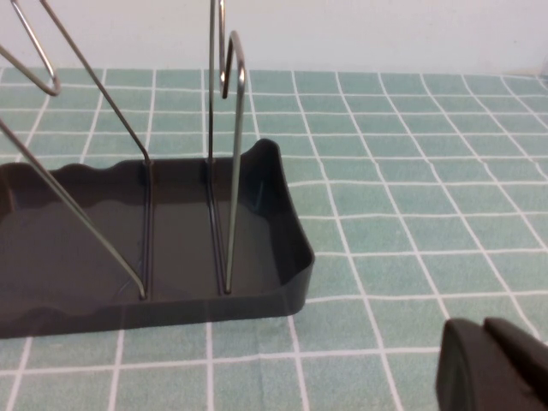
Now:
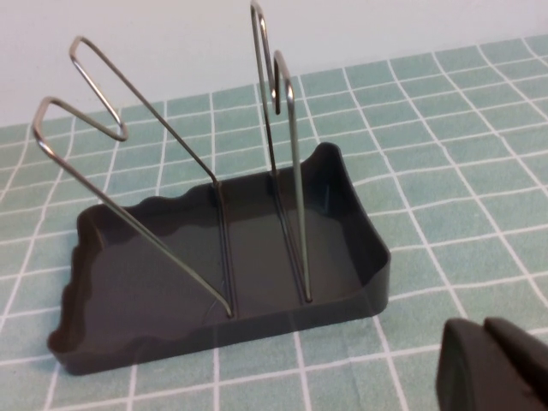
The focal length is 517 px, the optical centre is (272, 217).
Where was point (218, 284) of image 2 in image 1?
[135, 265]
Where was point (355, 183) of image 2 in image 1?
[290, 184]
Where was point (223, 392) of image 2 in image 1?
[122, 376]
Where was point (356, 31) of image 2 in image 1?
[310, 37]
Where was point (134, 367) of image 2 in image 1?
[29, 340]
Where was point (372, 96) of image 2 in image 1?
[316, 103]
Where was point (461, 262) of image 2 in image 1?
[379, 275]
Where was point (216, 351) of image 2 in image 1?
[121, 333]
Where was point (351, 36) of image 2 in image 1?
[305, 41]
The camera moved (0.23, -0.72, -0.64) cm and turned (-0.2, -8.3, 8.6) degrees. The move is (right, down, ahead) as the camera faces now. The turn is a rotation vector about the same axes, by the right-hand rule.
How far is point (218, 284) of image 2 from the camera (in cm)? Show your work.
Same point in image 1: (135, 265)
Lens distortion: small
Without the rotation = (135, 265) rotated by (0.2, 8.3, -8.6) degrees = (221, 276)
Parallax in y = 276 - 284 = -8 px, too small to triangulate
Depth by eye ≈ 37.0 cm
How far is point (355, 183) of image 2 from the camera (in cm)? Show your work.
Same point in image 1: (290, 184)
Lens distortion: small
Without the rotation = (290, 184) rotated by (0.2, 8.3, -8.6) degrees = (360, 174)
Parallax in y = 174 - 183 = -9 px, too small to triangulate
Depth by eye ≈ 44.4 cm
